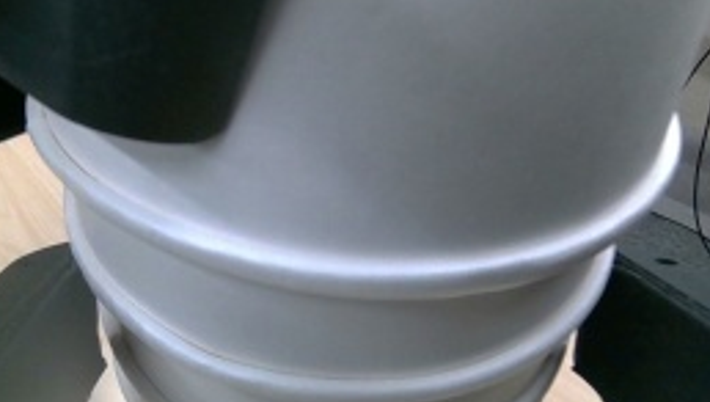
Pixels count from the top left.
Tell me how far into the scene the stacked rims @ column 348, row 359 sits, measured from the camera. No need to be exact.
The camera is 6 centimetres from the stacked rims @ column 348, row 359.
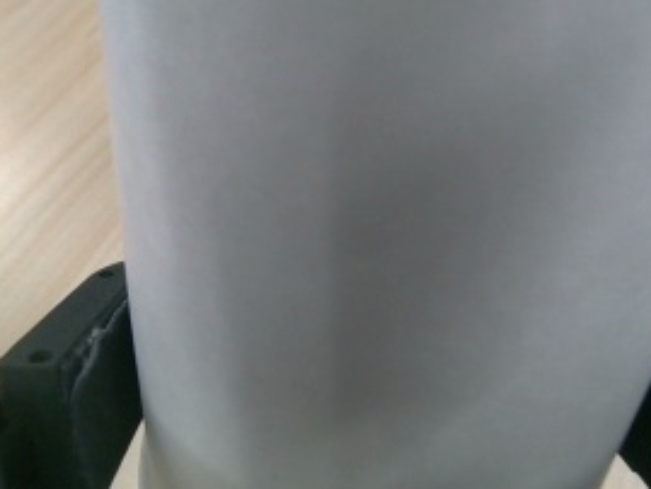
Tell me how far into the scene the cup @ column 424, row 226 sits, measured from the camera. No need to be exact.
The camera is 5 centimetres from the cup @ column 424, row 226.
